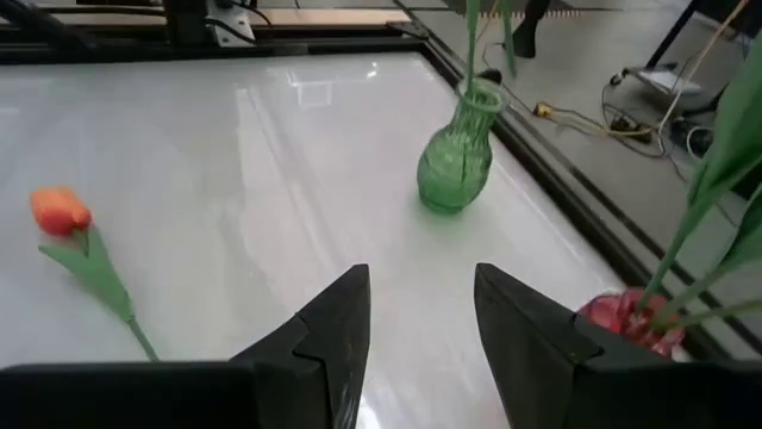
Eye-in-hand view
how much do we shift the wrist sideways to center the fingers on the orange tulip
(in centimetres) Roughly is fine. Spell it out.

Left twenty-eight centimetres

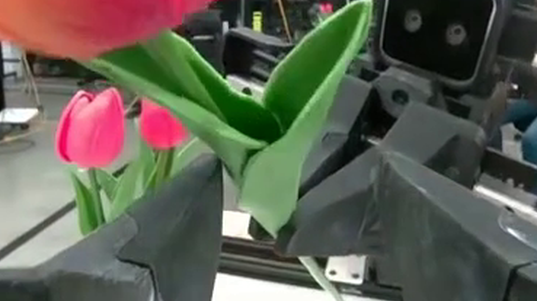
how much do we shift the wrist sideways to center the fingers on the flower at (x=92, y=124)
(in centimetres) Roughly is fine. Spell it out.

Left ten centimetres

